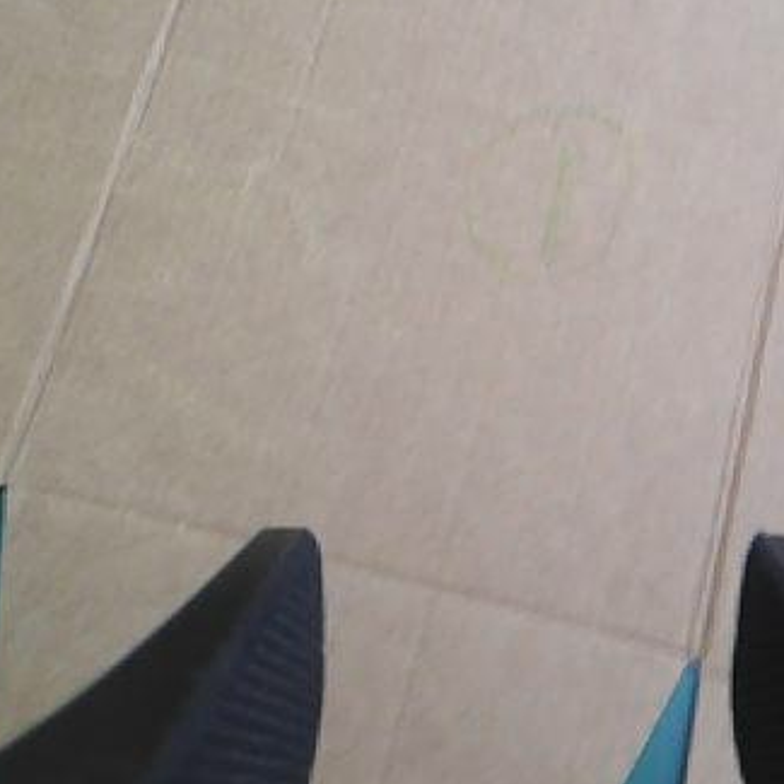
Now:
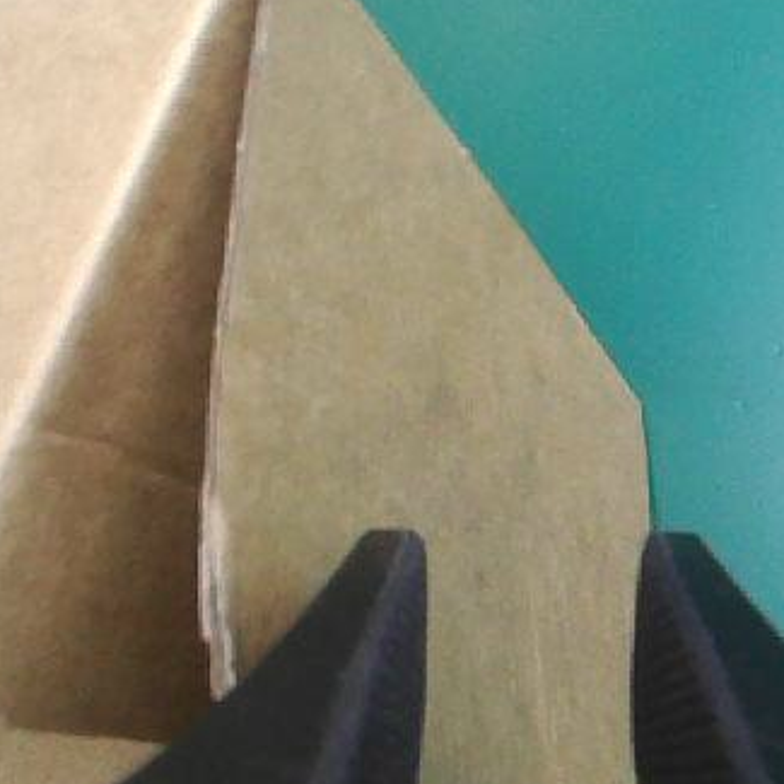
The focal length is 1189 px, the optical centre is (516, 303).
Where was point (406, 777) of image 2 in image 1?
on the gripper
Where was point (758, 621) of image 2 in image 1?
on the gripper
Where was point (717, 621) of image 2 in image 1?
on the gripper
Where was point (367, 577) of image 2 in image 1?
on the gripper
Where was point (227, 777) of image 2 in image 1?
on the gripper
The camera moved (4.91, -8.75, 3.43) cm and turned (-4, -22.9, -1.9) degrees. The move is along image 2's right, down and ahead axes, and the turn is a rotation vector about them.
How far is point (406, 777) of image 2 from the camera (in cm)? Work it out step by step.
In image 1: it moves with the camera, so can't triangulate
Depth by eye ≈ 10.7 cm
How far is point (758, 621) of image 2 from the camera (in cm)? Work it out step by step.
In image 1: it moves with the camera, so can't triangulate
Depth by eye ≈ 10.0 cm
